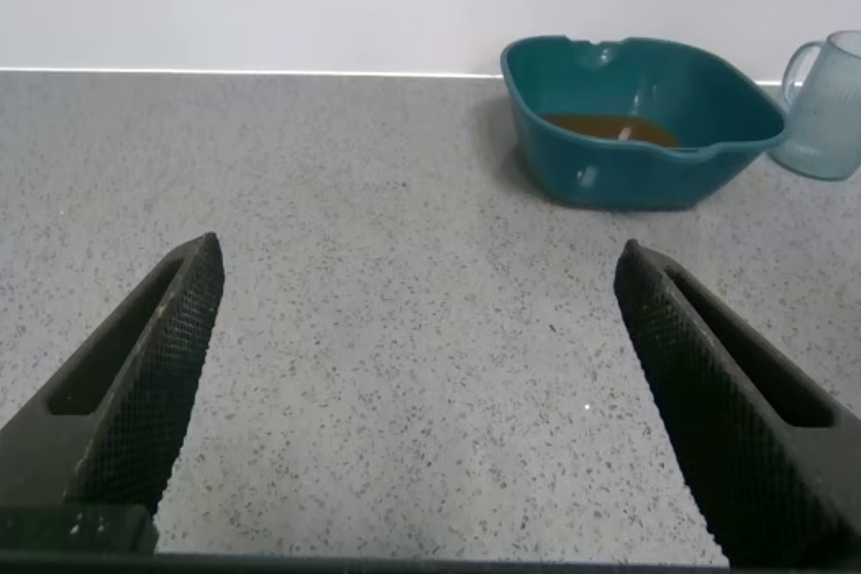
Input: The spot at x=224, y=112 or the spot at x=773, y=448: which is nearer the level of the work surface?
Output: spot at x=224, y=112
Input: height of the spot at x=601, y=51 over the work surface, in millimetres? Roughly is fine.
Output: 66
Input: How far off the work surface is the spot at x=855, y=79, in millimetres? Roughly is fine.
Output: 84
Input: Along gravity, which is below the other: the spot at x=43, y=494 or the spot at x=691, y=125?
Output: spot at x=691, y=125
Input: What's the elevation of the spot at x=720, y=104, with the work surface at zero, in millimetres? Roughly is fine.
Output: 56
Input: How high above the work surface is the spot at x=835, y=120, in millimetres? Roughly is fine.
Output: 50
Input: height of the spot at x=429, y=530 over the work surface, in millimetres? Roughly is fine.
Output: 0
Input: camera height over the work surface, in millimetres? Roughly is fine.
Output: 266
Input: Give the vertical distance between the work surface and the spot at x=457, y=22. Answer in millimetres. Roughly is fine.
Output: 58
